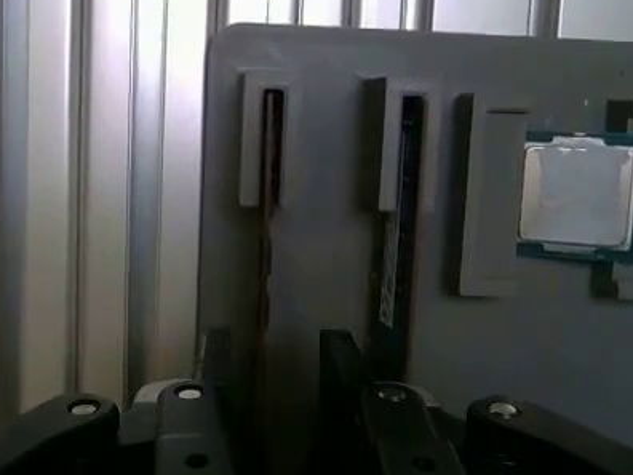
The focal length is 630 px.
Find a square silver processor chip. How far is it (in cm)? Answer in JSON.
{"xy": [584, 186], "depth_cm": 17.9}
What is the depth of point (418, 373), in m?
0.190
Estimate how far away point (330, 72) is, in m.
0.179
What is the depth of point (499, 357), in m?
0.192
